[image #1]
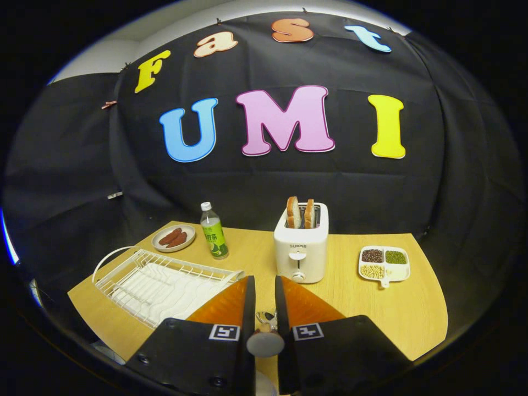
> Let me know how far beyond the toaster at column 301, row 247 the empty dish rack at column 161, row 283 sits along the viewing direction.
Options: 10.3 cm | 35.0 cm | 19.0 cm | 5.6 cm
5.6 cm
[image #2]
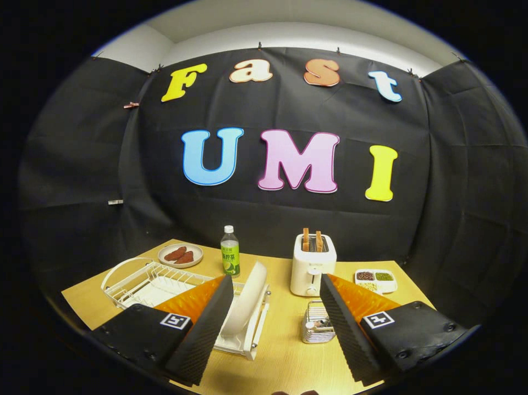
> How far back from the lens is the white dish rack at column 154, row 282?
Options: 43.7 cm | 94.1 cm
43.7 cm
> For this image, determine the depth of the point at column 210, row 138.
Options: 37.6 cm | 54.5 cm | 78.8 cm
78.8 cm
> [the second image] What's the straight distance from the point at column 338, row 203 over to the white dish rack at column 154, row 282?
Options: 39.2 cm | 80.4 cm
80.4 cm
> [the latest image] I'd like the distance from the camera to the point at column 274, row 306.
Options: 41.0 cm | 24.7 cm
41.0 cm
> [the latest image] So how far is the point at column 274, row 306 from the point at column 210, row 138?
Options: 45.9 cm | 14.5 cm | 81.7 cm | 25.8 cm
81.7 cm
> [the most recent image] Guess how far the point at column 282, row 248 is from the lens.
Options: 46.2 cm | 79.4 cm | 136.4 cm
79.4 cm
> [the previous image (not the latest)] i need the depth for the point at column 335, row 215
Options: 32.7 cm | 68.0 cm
68.0 cm
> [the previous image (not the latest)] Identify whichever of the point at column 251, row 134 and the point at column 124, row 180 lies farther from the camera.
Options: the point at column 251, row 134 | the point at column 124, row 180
the point at column 124, row 180
